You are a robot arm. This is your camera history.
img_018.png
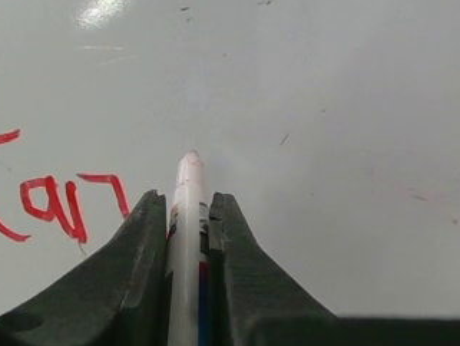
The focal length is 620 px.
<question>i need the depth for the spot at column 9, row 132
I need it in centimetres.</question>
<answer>about 21.7 centimetres</answer>
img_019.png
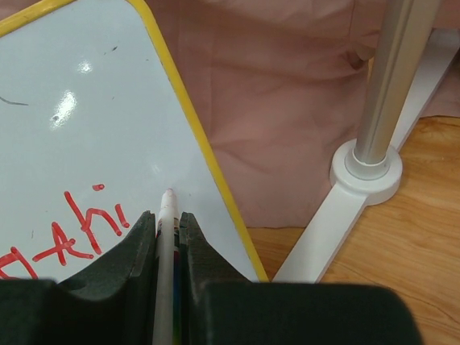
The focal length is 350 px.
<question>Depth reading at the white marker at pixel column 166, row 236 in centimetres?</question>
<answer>about 12.7 centimetres</answer>
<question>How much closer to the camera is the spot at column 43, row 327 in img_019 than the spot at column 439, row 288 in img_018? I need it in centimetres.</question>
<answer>21.1 centimetres</answer>
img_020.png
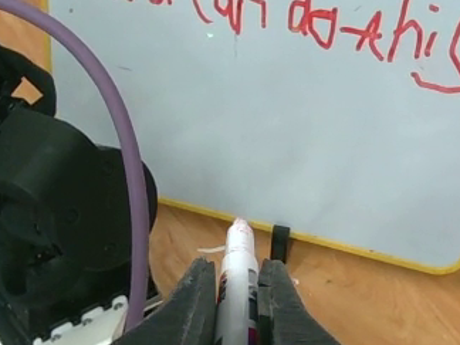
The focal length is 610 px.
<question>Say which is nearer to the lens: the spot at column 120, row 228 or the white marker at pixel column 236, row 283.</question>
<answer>the white marker at pixel column 236, row 283</answer>
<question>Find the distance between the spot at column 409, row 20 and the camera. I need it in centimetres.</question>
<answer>about 37.9 centimetres</answer>
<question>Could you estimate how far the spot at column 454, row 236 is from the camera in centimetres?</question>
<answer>about 42.5 centimetres</answer>
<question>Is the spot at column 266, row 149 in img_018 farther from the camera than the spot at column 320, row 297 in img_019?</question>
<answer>yes</answer>
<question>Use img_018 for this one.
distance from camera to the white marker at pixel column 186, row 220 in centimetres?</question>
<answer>about 14.3 centimetres</answer>
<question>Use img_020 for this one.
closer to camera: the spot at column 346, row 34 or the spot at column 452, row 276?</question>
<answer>the spot at column 346, row 34</answer>
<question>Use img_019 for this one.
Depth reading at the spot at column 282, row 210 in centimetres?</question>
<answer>about 33.7 centimetres</answer>
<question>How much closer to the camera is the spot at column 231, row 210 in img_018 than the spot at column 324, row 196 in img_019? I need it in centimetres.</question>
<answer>20.6 centimetres</answer>
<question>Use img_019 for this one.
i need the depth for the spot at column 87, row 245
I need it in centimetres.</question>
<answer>about 19.4 centimetres</answer>
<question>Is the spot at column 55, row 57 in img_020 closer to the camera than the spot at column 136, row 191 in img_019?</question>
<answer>no</answer>
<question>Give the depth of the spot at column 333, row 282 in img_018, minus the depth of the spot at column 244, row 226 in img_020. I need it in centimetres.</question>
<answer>6.1 centimetres</answer>
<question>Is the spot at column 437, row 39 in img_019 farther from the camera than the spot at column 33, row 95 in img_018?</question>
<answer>yes</answer>
